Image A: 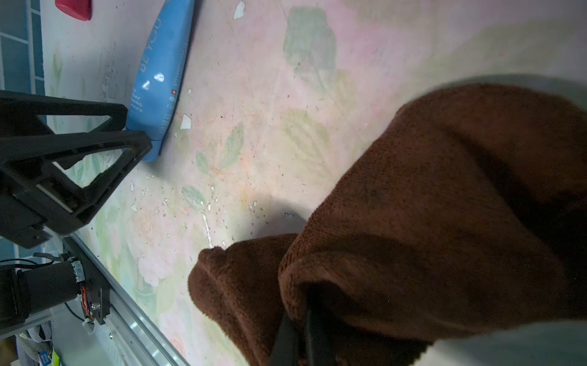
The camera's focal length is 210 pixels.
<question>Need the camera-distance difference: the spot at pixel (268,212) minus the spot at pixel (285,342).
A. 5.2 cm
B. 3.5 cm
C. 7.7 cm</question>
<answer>C</answer>
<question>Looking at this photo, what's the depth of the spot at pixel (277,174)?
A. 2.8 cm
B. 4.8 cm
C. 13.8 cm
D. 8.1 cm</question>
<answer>C</answer>
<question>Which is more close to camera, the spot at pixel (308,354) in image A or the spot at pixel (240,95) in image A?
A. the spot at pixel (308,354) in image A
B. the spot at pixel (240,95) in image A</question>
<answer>A</answer>
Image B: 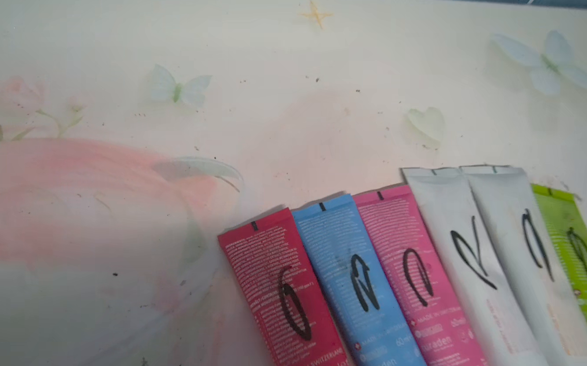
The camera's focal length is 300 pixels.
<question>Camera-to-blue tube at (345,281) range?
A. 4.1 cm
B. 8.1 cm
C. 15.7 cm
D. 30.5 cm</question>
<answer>C</answer>
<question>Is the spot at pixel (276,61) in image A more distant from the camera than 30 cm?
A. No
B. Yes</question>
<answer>A</answer>
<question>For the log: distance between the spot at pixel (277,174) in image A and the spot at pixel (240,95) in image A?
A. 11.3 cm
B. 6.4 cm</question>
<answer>B</answer>
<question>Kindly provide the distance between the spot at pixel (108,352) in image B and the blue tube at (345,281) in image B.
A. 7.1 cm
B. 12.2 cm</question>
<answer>B</answer>
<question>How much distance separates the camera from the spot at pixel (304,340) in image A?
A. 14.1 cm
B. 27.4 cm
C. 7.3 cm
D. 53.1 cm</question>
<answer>C</answer>
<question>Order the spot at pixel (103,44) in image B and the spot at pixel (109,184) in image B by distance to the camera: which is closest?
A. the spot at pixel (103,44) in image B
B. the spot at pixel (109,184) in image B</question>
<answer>B</answer>
